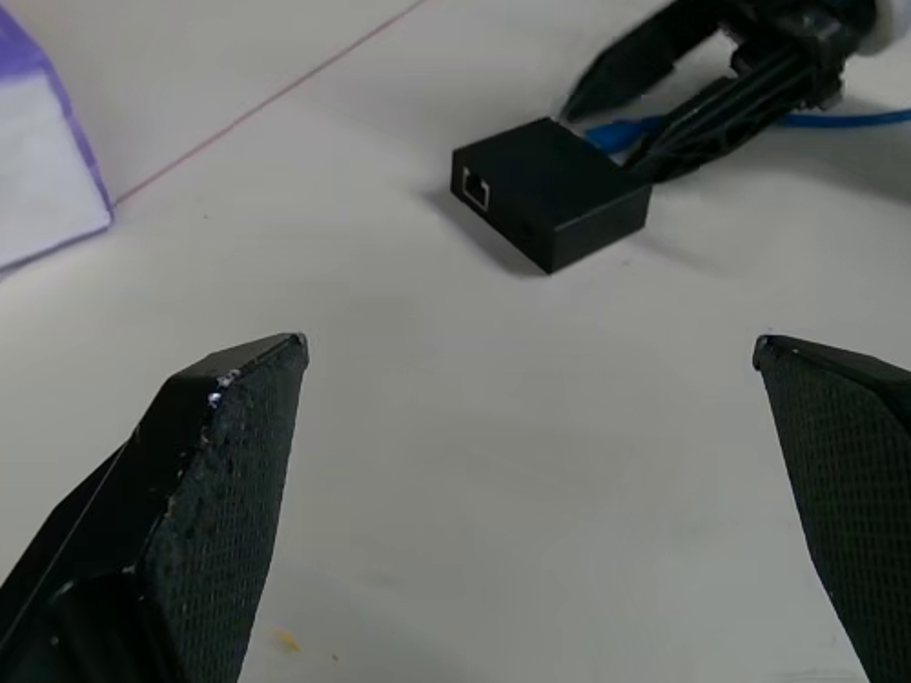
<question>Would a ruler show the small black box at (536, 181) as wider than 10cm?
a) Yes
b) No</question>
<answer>b</answer>
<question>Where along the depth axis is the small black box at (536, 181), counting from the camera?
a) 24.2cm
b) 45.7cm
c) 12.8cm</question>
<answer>a</answer>
